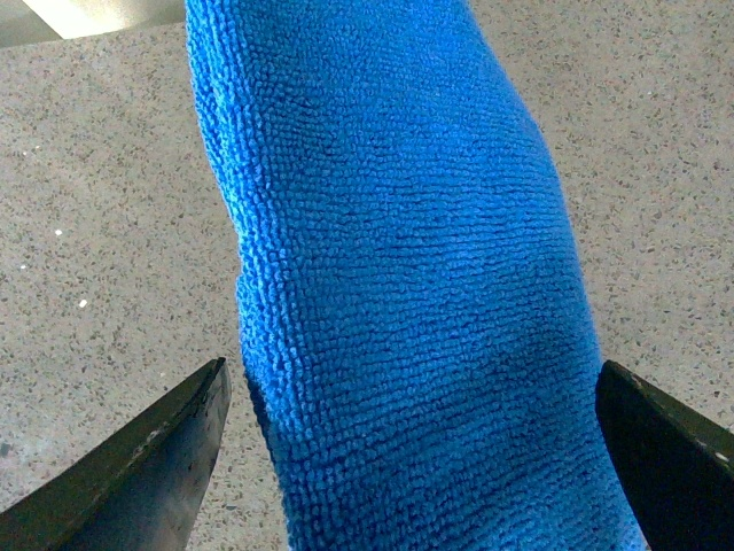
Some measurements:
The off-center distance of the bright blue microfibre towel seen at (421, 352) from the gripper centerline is 0.002 meters right.
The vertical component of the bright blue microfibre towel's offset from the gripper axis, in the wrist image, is 0.010 meters up.
